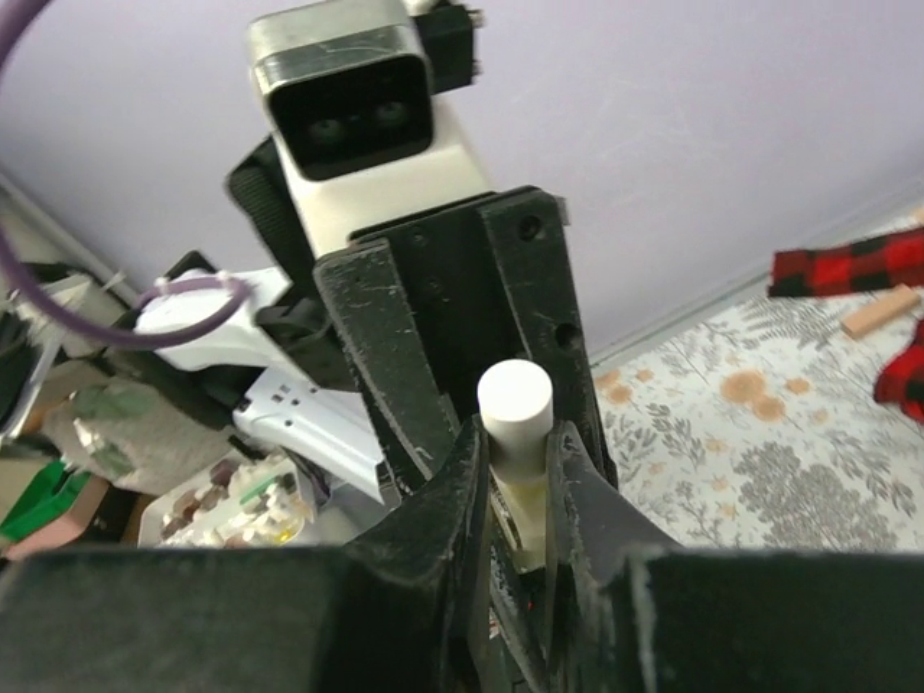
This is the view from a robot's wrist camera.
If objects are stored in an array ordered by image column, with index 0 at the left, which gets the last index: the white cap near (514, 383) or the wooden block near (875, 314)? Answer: the wooden block
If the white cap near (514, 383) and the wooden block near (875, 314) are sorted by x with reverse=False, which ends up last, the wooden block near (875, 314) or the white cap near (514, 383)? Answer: the wooden block
